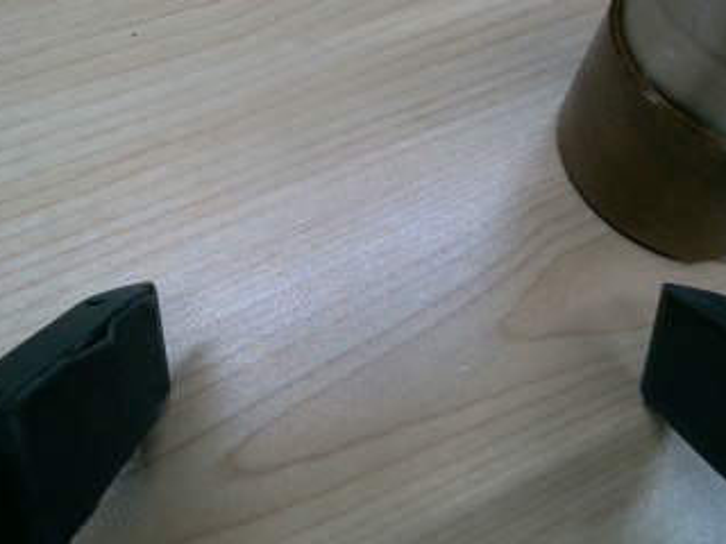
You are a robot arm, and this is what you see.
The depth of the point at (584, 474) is 91 millimetres.
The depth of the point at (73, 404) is 63 millimetres.
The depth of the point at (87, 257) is 109 millimetres.
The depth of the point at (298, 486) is 90 millimetres.
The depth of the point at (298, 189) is 118 millimetres.
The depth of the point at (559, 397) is 97 millimetres.
